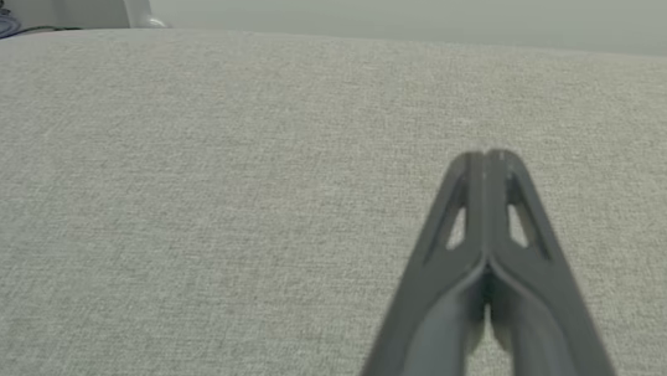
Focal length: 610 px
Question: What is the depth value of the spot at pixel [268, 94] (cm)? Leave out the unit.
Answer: 37.4

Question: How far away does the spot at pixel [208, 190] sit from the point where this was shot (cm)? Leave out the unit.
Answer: 30.8

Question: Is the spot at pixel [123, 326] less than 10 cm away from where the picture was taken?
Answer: no

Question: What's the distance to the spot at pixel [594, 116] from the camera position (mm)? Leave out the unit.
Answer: 339

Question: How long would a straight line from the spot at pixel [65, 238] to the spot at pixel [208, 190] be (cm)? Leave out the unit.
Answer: 6.2

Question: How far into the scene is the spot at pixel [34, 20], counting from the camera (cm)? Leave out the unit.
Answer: 132.8

